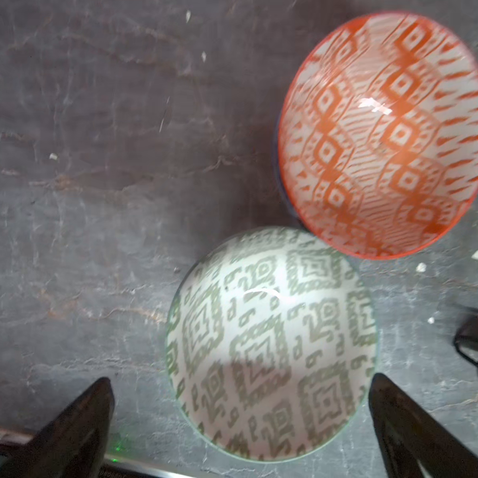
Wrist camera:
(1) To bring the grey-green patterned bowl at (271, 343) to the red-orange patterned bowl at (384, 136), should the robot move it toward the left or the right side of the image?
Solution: right
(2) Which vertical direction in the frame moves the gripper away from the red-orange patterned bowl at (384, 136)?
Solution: down
